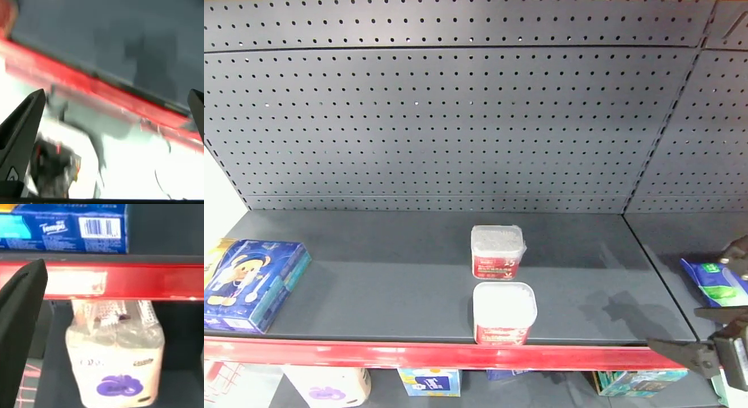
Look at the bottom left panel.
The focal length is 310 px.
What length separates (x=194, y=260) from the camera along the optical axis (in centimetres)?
32.5

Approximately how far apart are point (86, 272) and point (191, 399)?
48.9 centimetres

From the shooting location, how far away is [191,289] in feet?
1.088

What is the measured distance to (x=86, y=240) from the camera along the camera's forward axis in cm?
32.6

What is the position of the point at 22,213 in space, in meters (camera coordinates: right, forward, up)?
(-0.077, 0.312, 0.091)

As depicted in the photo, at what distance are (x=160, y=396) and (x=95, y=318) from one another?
272 mm

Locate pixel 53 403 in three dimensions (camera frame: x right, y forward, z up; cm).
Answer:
(-10.2, 71.2, -21.2)

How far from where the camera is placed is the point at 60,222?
1.028 feet

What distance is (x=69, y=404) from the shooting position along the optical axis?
70.7 cm

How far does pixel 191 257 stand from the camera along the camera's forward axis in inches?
12.90

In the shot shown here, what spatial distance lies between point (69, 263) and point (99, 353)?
0.852 feet

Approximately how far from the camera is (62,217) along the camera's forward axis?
309 millimetres

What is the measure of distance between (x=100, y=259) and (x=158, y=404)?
46.8 centimetres

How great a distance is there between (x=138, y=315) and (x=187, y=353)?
266 millimetres

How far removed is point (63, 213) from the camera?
1.002 feet

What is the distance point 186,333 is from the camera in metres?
0.788

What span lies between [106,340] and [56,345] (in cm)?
28.6

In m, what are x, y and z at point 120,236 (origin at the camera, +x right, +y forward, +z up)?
(0.019, 0.317, 0.072)
